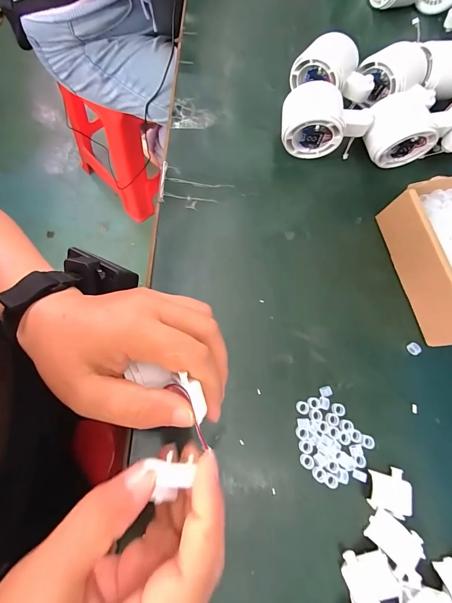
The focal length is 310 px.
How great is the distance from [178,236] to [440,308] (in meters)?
0.231

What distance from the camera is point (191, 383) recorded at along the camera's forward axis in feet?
0.602

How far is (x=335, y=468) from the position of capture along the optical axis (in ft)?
0.858

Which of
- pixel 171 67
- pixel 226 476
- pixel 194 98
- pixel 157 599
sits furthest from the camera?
pixel 171 67

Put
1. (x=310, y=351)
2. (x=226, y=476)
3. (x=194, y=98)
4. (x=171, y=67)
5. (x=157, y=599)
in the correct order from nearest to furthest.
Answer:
1. (x=157, y=599)
2. (x=226, y=476)
3. (x=310, y=351)
4. (x=194, y=98)
5. (x=171, y=67)

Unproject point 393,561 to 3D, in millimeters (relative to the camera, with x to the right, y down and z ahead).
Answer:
(109, 168, 253)

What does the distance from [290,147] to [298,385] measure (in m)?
0.229

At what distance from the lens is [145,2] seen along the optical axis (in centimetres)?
46.2

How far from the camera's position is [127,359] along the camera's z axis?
18.4 centimetres

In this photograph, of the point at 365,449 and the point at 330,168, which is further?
the point at 330,168

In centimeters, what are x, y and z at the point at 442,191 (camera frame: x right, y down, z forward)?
(19.4, -10.4, 28.6)

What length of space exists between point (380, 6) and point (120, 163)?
0.688m

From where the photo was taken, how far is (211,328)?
0.199 meters

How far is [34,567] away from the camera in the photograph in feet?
0.499

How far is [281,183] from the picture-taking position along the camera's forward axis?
318 millimetres

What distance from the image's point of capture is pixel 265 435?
26.3 cm

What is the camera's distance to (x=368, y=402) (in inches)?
10.97

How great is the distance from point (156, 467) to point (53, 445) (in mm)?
212

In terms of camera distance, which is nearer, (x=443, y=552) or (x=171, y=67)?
(x=443, y=552)

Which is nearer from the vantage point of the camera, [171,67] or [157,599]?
[157,599]

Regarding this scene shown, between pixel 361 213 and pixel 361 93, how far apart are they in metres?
0.132

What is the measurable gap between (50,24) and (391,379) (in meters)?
0.732

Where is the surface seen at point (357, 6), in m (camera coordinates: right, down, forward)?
(0.197, -0.442, 0.412)
